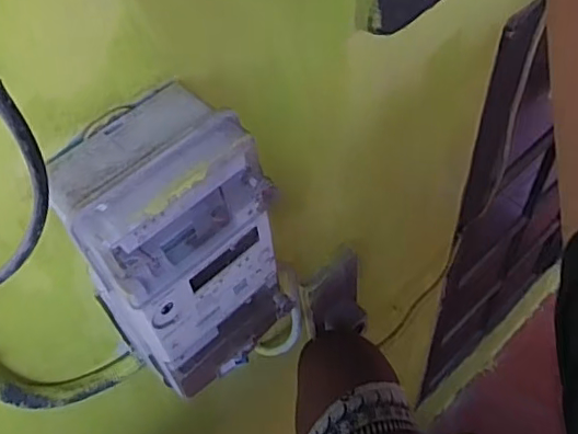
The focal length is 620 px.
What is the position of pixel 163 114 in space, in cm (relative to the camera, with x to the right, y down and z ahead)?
(-8.9, -7.3, 43.8)

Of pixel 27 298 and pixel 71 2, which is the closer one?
pixel 71 2

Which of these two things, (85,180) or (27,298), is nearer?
(85,180)

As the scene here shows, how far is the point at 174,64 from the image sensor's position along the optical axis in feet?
1.505

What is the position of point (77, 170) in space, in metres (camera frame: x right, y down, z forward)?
(-0.141, -0.031, 0.410)

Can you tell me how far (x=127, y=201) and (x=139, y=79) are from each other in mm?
103

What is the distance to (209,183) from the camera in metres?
0.416

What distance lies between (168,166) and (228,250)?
3.83 inches

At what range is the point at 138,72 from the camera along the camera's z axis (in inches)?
17.42

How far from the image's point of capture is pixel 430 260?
4.240 ft

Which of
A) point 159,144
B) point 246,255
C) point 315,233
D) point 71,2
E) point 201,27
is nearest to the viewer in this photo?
point 71,2

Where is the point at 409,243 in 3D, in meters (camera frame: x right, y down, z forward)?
(0.251, 0.056, 1.280)

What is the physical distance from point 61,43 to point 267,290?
0.292 m

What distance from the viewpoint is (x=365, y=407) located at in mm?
773

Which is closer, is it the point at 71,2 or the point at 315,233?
the point at 71,2

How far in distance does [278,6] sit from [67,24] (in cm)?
18.7

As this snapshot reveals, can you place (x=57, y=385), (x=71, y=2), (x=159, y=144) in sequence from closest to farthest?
(x=71, y=2) → (x=159, y=144) → (x=57, y=385)

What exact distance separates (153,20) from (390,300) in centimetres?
101.2

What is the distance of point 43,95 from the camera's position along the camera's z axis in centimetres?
39.1

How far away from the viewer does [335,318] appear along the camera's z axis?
93.9 centimetres

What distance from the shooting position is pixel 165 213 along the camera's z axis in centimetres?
39.7

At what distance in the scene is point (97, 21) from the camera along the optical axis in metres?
0.391

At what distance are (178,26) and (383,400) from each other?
0.544m
